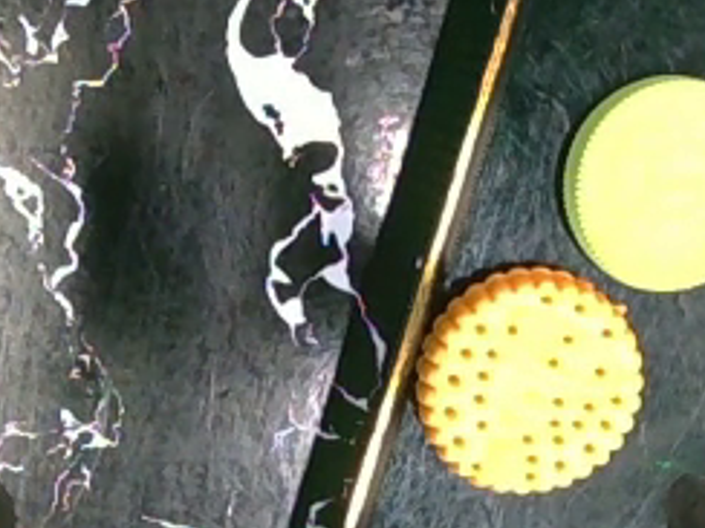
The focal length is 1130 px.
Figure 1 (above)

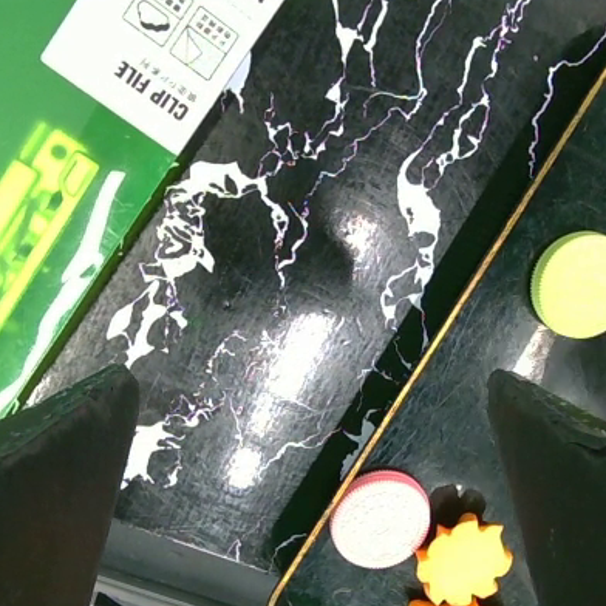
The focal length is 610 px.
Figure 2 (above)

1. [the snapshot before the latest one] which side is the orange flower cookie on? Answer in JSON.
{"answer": "right"}
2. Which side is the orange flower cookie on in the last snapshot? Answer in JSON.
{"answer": "right"}
